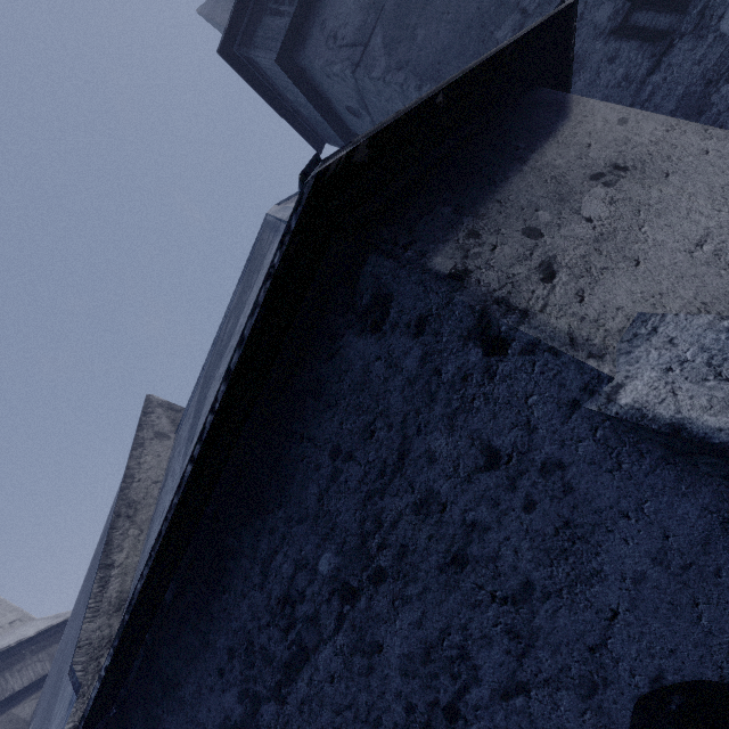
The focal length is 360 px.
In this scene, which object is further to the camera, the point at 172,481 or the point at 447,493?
the point at 172,481

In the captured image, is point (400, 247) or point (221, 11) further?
point (221, 11)

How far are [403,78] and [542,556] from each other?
8.55 m

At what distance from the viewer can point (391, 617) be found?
2.72 metres

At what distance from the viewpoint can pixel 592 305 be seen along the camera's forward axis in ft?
7.86

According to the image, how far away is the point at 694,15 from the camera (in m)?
5.28

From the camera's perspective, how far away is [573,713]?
2189mm

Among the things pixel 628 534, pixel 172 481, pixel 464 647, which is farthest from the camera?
pixel 172 481

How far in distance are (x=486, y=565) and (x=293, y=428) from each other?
1771 mm

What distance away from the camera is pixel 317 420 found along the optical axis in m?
3.02

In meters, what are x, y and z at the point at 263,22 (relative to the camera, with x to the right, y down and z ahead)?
(-2.32, -7.89, 8.41)

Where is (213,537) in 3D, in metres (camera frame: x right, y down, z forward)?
(-1.47, 1.68, 3.56)

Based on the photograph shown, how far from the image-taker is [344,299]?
9.52 feet

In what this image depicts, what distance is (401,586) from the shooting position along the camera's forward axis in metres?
2.68

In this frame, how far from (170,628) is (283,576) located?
1.76 m

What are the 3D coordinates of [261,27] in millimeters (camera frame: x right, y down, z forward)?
(-2384, -7784, 8430)

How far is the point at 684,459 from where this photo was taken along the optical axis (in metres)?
1.91

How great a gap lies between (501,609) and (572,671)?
1.54 ft

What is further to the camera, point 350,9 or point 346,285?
point 350,9

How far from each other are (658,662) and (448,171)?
376 centimetres

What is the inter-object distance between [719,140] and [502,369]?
10.9 ft

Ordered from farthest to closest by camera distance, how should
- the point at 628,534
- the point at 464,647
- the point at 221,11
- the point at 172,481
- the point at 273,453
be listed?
the point at 221,11 > the point at 172,481 > the point at 273,453 > the point at 464,647 > the point at 628,534

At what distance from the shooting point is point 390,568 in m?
2.72
